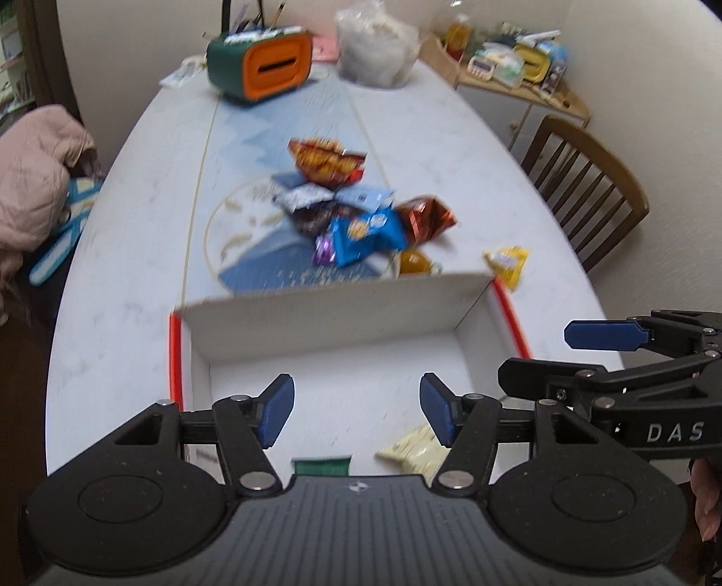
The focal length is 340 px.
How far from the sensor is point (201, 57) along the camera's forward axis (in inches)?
28.41

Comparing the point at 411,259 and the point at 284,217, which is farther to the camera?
the point at 284,217

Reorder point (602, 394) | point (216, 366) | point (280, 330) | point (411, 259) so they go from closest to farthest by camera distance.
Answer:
1. point (602, 394)
2. point (280, 330)
3. point (216, 366)
4. point (411, 259)

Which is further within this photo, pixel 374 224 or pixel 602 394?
pixel 374 224

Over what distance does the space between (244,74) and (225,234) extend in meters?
0.361

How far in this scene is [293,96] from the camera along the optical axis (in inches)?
25.02

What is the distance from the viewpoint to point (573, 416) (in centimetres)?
7.8

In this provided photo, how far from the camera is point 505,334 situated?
28.4 centimetres

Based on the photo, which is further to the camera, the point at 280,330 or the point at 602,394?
the point at 280,330

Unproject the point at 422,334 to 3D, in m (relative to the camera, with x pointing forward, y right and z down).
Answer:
(0.374, 0.073, 0.036)

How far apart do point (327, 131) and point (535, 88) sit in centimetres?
87.2

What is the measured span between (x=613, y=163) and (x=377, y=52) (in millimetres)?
766

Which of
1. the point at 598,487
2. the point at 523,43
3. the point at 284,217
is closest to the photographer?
the point at 598,487

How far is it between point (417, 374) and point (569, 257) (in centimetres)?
36.0

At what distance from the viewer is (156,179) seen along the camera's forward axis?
0.451 metres

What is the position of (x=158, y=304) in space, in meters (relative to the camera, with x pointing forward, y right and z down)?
(0.346, -0.230, 0.003)

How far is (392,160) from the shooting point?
0.545m

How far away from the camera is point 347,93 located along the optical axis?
672 millimetres

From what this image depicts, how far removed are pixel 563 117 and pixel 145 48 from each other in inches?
56.83

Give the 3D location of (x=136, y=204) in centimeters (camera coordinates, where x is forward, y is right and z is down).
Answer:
(42.0, -33.6, -14.9)

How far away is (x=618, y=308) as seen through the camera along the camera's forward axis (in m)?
0.933

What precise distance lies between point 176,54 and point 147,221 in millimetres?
842

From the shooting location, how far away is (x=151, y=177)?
17.82 inches
